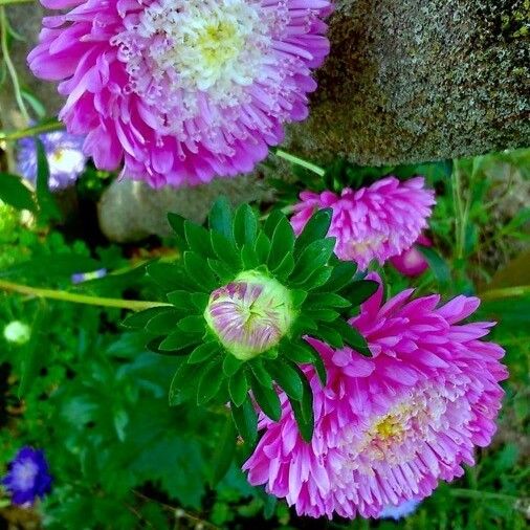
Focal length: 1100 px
Depth check: is the green bract at [251, 311] in front of the gray stone at [154, 205] from the camera's point of view?
yes
What distance is there between the pink aster flower at [388, 411] and the small purple flower at [249, 314]? Tell me briefly.
roughly 68 mm
how far apart the surface at [72, 318] and the green bract at [251, 311]
Tell me briefly.
Close to 307 mm.
How far away does the pink aster flower at [388, 411] sit from the point where this was shot? Tell me briefly.
Somewhere near 376 mm.
